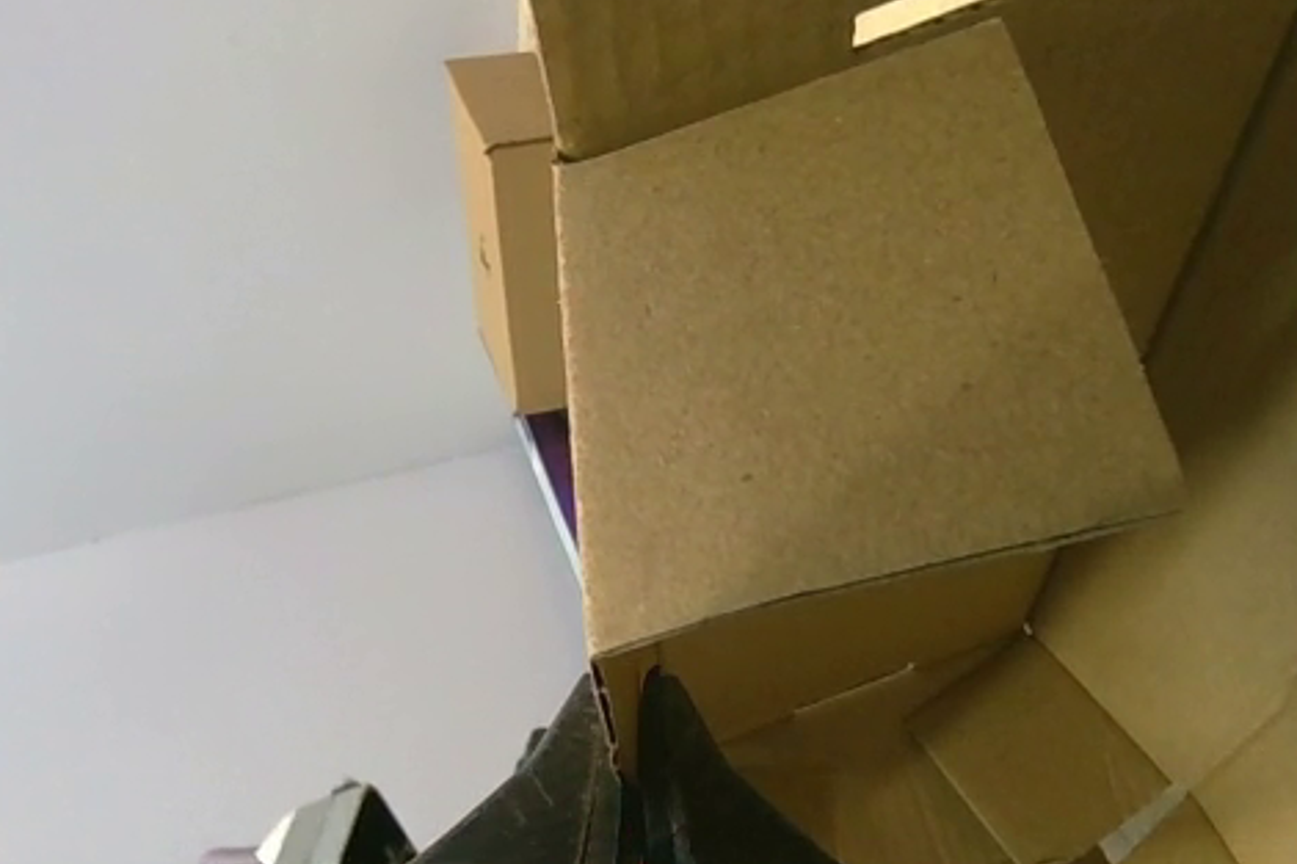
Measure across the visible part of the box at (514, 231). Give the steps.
Physical size ≈ 19.7 cm
Edge pixels: (494, 55), (535, 411)
Size in pixels = sqrt((535 - 494)^2 + (411 - 55)^2) = 358 px
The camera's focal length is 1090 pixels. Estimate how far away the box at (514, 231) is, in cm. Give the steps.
Distance = focal length * physical size / size in pixels = 1090 * 19.7 / 358 = 60.0 cm
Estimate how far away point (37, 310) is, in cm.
69.9
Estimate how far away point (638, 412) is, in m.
0.111
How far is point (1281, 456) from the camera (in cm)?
17.3
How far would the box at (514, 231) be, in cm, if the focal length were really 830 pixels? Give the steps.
Distance = focal length * physical size / size in pixels = 830 * 19.7 / 358 = 45.7 cm
